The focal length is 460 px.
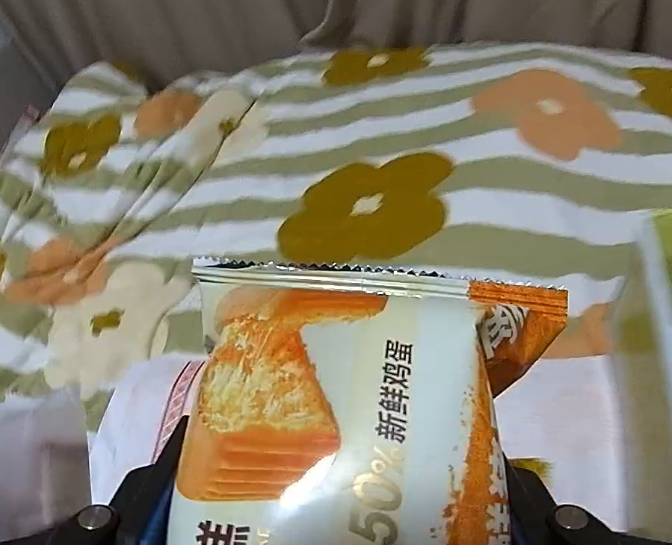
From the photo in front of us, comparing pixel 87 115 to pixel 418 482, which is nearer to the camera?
pixel 418 482

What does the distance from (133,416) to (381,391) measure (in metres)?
0.334

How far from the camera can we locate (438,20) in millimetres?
1071

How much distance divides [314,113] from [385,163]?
11.08 inches

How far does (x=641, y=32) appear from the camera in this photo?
37.15 inches

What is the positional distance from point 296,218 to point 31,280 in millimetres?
502

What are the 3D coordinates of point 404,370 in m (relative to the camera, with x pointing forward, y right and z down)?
(0.086, 0.013, 0.019)

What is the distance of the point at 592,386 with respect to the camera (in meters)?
0.285

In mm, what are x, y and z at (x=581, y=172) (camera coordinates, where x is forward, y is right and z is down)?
(615, 373, -158)

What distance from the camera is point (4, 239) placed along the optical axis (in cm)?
75.3

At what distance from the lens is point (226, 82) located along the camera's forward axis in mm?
1058

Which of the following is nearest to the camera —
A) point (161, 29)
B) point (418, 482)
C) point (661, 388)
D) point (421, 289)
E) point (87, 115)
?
point (418, 482)

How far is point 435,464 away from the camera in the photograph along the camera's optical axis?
7.6 centimetres

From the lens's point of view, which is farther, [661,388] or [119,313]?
[119,313]

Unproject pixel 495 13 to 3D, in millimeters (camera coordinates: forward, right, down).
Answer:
(986, 405, -669)

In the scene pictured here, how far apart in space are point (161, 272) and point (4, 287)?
0.322 metres

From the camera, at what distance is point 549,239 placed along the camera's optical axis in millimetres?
544

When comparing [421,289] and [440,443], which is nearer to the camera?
[440,443]

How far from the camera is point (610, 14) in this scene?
911 millimetres

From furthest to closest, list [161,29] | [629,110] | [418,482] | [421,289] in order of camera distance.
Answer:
[161,29], [629,110], [421,289], [418,482]

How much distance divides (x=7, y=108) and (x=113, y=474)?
1294 mm

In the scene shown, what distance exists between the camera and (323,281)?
10.3cm

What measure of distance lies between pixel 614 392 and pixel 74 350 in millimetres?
676
